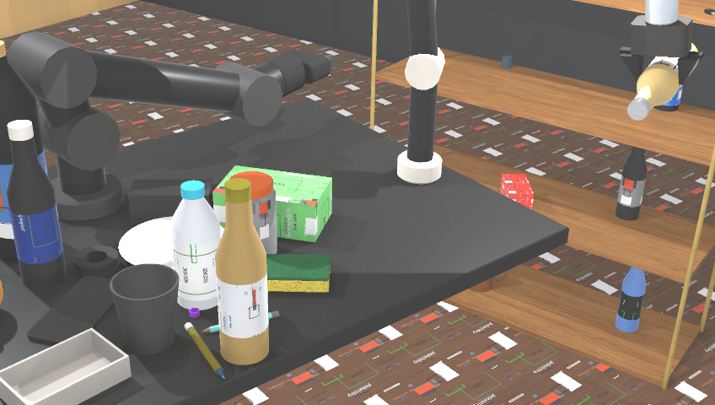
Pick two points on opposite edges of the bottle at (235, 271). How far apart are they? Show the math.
Real span: about 5.9 cm
Endpoints: (216, 272), (267, 270)
Span in the image = sqrt((267 - 216)^2 + (272 - 270)^2) = 51 px
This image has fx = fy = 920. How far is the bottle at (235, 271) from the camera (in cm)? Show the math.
Distance from the camera = focal length * real span / span in the image = 920 * 5.9 / 51 = 106.4 cm
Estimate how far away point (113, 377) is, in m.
1.08
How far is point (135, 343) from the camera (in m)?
1.13
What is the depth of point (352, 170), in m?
1.61
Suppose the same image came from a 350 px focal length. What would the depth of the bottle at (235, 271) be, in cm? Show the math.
Distance from the camera = focal length * real span / span in the image = 350 * 5.9 / 51 = 40.5 cm
